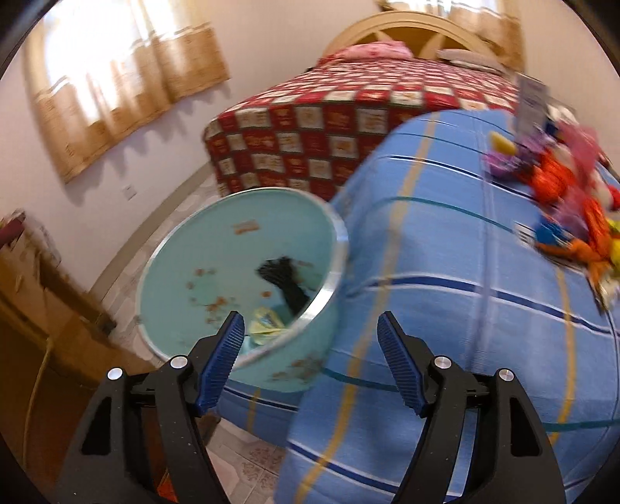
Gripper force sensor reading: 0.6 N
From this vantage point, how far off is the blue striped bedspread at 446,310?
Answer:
Around 12.4 centimetres.
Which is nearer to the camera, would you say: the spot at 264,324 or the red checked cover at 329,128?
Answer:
The spot at 264,324.
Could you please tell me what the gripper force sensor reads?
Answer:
The gripper force sensor reads 0.6 N.
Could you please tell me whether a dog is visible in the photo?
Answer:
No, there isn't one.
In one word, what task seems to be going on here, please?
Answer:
Tidying
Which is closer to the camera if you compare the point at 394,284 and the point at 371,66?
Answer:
The point at 394,284.
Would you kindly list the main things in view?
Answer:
Beds, round tub, colourful items, curtains, gripper
